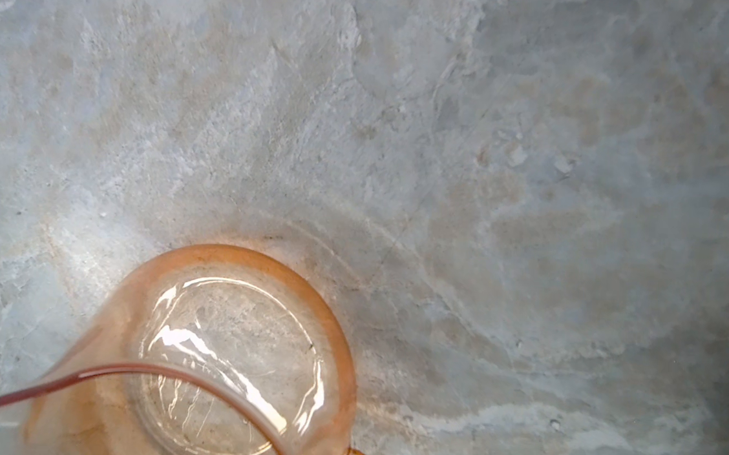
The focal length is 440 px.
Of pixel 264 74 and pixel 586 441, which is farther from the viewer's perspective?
pixel 586 441

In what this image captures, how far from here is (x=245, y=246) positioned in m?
0.165

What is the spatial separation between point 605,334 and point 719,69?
9.3cm

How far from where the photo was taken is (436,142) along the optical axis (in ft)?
0.561

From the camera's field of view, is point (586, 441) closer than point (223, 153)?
No

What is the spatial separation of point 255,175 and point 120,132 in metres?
0.056

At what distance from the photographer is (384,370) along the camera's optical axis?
0.175m

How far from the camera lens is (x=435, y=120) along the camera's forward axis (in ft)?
0.559

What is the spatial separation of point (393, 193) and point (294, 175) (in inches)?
1.50

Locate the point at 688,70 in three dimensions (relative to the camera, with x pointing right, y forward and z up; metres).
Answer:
(0.107, 0.179, 0.050)

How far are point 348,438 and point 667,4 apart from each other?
18.4cm

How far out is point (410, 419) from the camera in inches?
6.99

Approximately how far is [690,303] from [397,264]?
10.6 centimetres

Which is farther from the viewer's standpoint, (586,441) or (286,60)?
(586,441)

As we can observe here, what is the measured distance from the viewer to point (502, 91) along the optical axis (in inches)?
6.78

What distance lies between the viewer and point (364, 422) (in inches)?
6.91

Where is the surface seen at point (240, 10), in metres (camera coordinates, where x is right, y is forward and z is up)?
(-0.047, 0.160, 0.075)

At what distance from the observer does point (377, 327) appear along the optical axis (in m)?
0.173

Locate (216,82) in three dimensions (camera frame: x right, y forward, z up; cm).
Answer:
(-5.7, 16.0, 5.2)

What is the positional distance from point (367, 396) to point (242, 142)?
4.18 inches

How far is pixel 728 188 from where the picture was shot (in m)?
0.183
